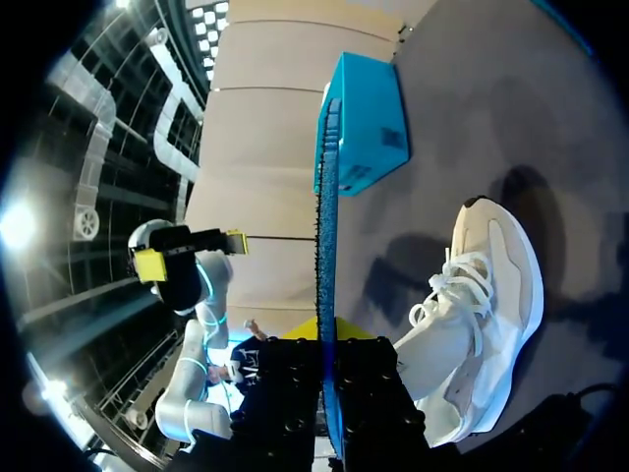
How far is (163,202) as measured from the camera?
4377 mm

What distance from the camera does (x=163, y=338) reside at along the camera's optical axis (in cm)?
426.8

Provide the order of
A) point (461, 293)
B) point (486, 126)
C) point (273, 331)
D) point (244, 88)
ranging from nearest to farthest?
point (461, 293), point (486, 126), point (244, 88), point (273, 331)

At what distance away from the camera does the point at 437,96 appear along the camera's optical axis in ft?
0.843

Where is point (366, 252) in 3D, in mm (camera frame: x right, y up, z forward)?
(109, -30, 588)

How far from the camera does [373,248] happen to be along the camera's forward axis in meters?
0.537

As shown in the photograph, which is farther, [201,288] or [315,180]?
[315,180]

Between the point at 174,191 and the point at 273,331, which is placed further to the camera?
the point at 174,191

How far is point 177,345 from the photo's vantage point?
4.742m

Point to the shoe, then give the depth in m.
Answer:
(481, 315), 0.125 m

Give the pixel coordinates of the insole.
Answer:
(325, 198)

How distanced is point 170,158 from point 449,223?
6.211 meters

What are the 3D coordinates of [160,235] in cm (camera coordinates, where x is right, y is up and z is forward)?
(-21.5, 0.8, 20.2)

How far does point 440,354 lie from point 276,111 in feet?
6.542

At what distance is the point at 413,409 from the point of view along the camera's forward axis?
4.8 cm

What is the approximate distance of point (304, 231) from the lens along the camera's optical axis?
1.685 m

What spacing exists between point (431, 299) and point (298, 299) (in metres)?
1.849

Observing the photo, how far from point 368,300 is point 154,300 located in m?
6.147

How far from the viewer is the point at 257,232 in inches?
62.53
